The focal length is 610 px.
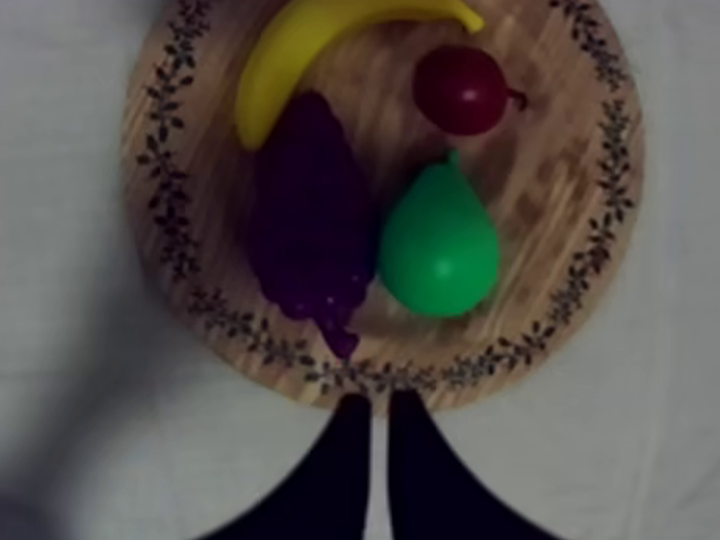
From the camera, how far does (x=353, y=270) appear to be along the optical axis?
0.29 meters

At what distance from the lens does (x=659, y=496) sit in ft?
1.39

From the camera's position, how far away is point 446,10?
304mm

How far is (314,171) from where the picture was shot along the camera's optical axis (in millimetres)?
292

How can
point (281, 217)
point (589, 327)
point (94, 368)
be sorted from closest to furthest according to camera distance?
point (281, 217) → point (94, 368) → point (589, 327)

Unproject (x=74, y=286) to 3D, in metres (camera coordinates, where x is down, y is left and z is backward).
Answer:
(0.009, 0.160, -0.315)

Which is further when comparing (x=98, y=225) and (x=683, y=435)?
(x=683, y=435)

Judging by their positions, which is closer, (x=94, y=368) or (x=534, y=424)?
(x=94, y=368)

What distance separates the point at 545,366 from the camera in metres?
0.38

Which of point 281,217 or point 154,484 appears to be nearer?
point 281,217

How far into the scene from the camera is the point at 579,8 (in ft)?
1.07

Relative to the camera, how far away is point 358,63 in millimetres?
321

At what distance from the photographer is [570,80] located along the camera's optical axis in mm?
340

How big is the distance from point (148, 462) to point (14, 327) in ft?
0.37

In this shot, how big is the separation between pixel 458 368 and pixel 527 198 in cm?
10.9

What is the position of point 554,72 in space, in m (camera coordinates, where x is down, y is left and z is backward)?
(-0.118, -0.115, -0.339)

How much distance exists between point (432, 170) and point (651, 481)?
30.7 centimetres

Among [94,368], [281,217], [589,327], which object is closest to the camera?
[281,217]

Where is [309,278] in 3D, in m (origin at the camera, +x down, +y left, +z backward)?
(0.004, 0.024, -0.290)

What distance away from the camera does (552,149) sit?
13.73 inches

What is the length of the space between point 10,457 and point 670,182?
1.528 feet

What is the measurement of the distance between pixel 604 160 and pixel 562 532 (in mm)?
273

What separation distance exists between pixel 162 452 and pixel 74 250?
0.424ft
